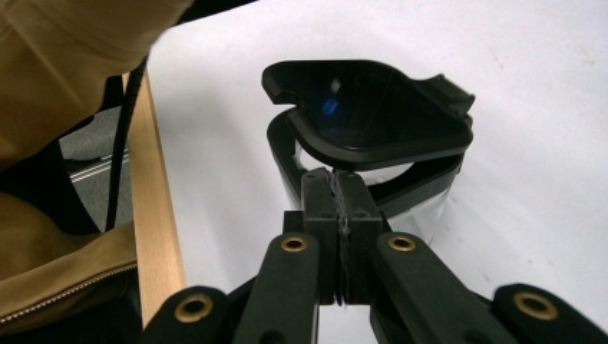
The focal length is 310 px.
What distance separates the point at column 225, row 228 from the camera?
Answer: Approx. 21.7cm
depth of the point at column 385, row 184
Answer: Approx. 11.8cm
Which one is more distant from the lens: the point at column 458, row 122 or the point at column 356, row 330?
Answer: The point at column 356, row 330
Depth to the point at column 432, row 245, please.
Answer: Approx. 18.8cm
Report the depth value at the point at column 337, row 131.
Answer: Approx. 12.1cm
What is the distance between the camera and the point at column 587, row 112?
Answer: Approx. 24.0cm
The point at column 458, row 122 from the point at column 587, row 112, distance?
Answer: Approx. 19.2cm
